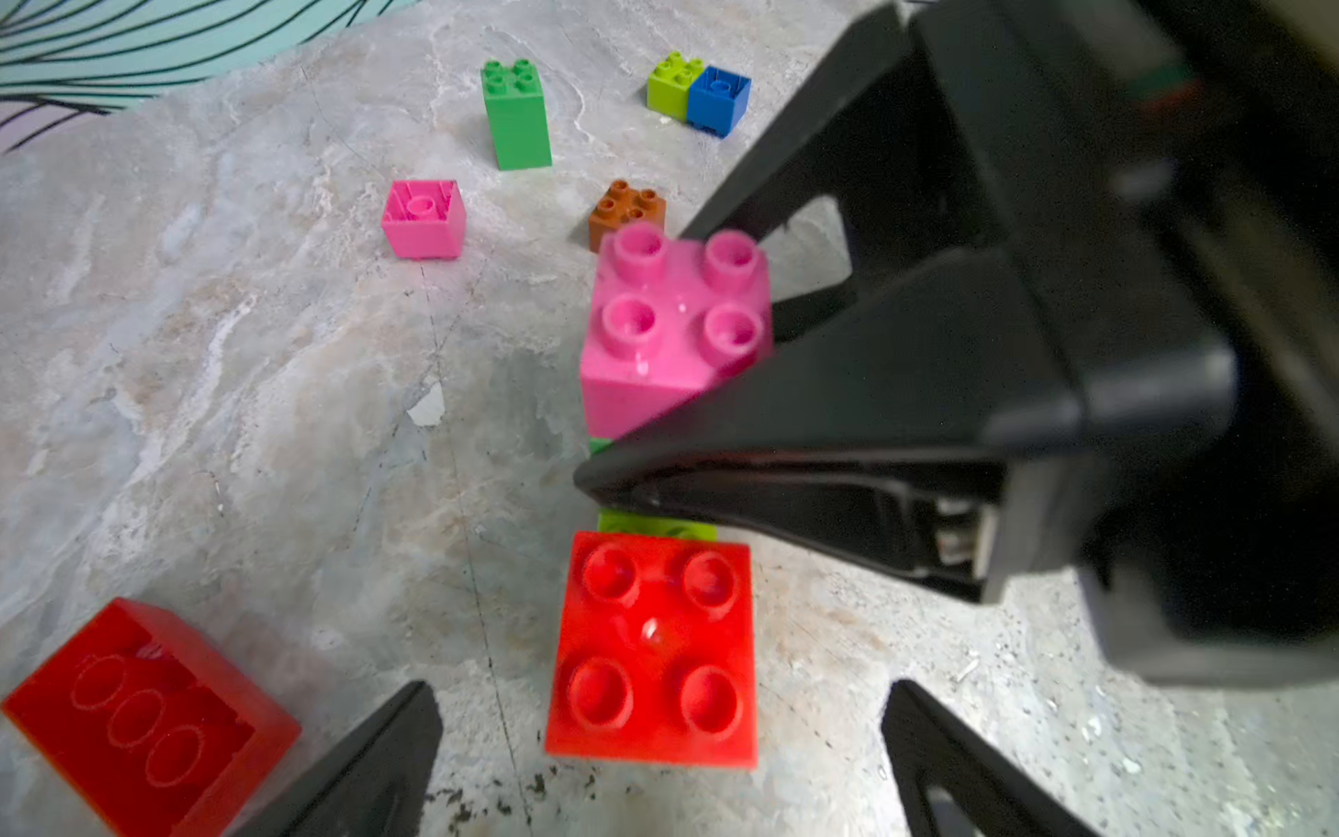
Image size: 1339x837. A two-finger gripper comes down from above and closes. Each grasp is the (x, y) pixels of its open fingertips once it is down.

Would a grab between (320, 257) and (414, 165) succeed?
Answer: No

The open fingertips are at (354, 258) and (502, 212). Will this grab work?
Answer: Yes

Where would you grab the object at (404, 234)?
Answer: [[379, 234], [486, 234]]

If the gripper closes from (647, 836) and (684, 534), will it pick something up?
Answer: No

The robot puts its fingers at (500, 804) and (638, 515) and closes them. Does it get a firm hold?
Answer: No

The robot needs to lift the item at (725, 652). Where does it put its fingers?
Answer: [[522, 646], [782, 674]]

